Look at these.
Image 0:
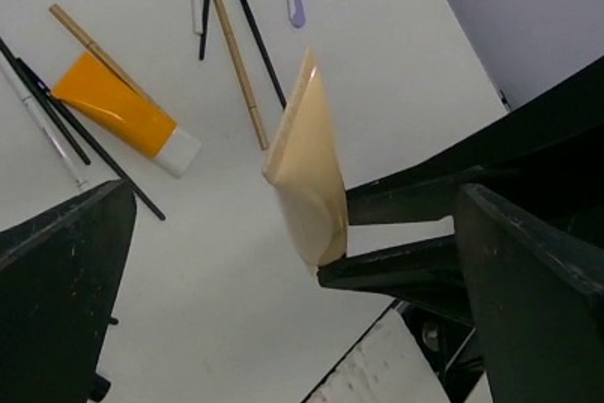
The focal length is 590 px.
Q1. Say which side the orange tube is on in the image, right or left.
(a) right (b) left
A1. b

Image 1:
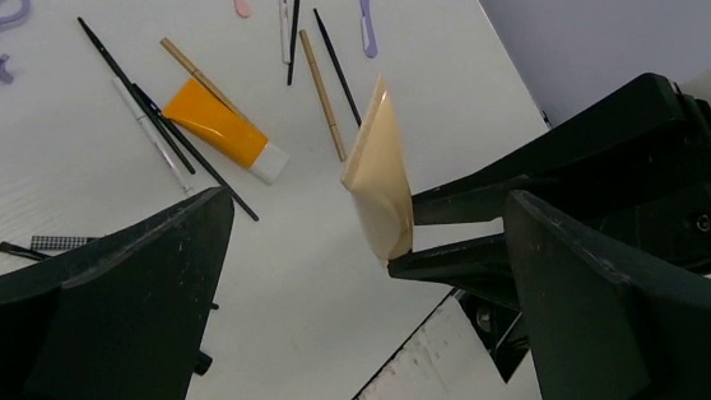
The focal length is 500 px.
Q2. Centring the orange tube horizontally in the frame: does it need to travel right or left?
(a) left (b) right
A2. b

